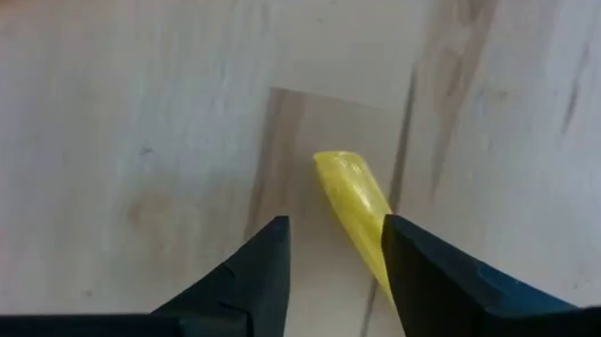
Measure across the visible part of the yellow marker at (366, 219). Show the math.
True size: about 1.6 cm
Endpoints: (346, 231), (389, 207)
Apparent size = sqrt((389 - 346)^2 + (231 - 207)^2) = 49 px
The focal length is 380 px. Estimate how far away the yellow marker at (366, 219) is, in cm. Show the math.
Distance from the camera = focal length * true size / apparent size = 380 * 1.6 / 49 = 12.4 cm
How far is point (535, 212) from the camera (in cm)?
12.7
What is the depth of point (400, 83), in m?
0.119
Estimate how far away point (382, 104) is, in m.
0.119
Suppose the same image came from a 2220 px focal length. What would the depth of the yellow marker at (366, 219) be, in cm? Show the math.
Distance from the camera = focal length * true size / apparent size = 2220 * 1.6 / 49 = 72.5 cm
